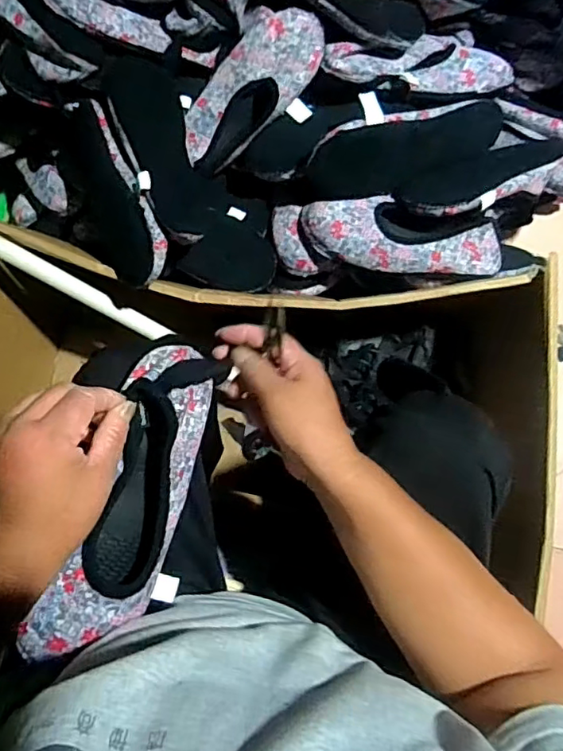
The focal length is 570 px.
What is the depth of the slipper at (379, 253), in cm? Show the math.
Opposite edges: (302, 228), (500, 244)
Physical size across the view ≈ 25.1 cm
Size in the image = √((500 - 302)² + (244 - 228)²) = 199 px
Depth = focal length × physical size / size in the image = 570 × 25.1 / 199 = 71.9 cm
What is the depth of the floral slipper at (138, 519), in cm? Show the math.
Opposite edges: (166, 338), (99, 639)
Physical size across the view ≈ 23.3 cm
Size in the image = √((166 - 99)² + (639 - 338)²) = 308 px
Depth = focal length × physical size / size in the image = 570 × 23.3 / 308 = 43.1 cm
